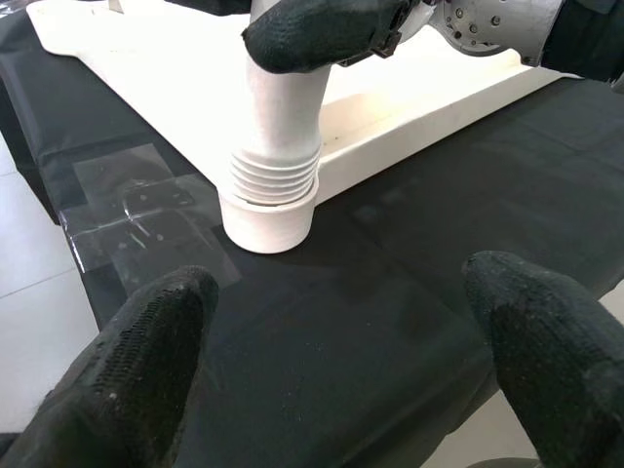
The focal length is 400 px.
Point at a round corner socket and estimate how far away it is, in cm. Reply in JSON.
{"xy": [258, 228], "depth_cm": 25.4}
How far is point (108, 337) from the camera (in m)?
0.068
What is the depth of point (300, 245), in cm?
28.1
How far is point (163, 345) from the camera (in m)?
0.072
